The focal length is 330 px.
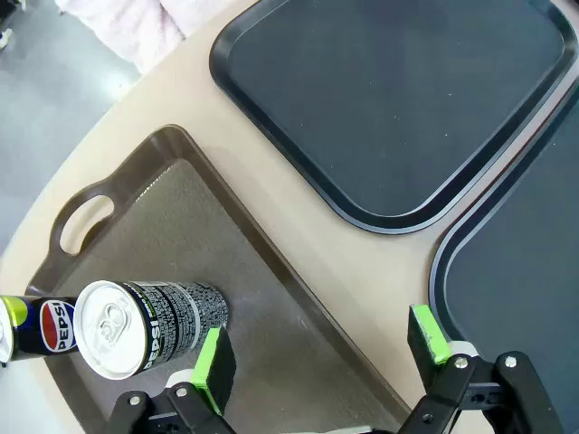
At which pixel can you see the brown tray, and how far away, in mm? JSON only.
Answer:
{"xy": [136, 207], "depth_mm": 283}

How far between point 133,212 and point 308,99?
0.616 ft

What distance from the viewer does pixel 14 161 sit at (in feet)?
3.94

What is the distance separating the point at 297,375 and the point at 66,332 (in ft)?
0.62

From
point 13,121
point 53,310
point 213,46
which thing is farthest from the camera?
point 13,121

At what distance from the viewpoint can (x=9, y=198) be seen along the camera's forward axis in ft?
3.87

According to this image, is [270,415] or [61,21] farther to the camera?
[61,21]

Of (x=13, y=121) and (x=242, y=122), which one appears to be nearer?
(x=242, y=122)

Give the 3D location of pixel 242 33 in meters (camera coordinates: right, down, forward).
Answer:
(-0.047, -0.186, 0.285)

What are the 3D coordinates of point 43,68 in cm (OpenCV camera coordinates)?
(-129.6, -81.0, 124.6)

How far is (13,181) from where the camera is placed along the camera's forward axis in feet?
3.89

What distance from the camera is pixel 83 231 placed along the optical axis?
0.29 metres

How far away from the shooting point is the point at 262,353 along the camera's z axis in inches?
9.51

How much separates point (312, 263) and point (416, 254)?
0.258ft

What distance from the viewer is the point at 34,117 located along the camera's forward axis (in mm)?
1200

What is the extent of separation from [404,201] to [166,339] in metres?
0.19

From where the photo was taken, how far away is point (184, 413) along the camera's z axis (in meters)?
0.07

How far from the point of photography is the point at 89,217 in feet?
0.96
